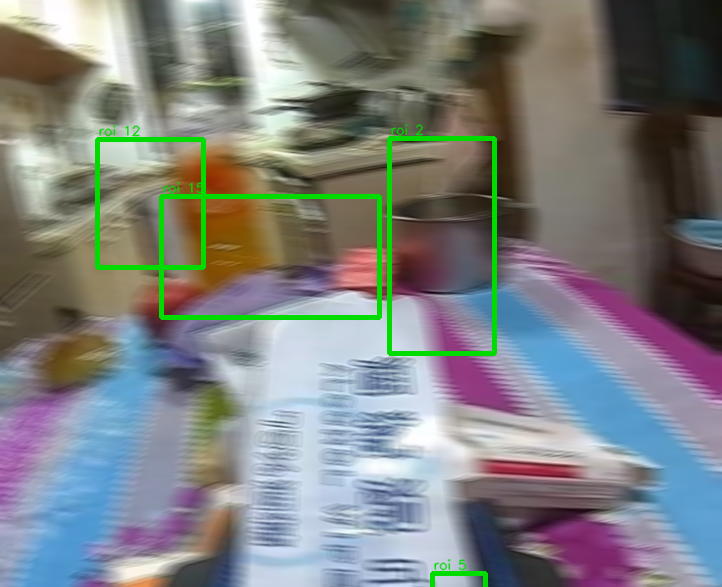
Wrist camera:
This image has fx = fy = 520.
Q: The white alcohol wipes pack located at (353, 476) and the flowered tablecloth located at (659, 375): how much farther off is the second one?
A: 11.0 in behind.
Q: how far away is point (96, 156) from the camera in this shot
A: That's 120.8 in.
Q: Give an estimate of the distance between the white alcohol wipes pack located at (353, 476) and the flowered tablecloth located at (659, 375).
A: That's roughly 14.7 in.
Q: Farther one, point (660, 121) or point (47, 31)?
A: Probably point (47, 31).
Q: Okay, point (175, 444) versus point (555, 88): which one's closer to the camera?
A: I'd say point (175, 444).
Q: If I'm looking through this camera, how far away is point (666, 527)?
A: It's about 9.2 in away.
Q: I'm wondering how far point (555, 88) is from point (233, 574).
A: I'd say 63.2 in.
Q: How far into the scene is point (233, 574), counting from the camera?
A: Looks like 3.3 in.
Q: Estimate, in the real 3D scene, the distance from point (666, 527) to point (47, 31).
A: Around 106.6 in, point to point.
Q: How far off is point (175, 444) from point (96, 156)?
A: 130.0 in
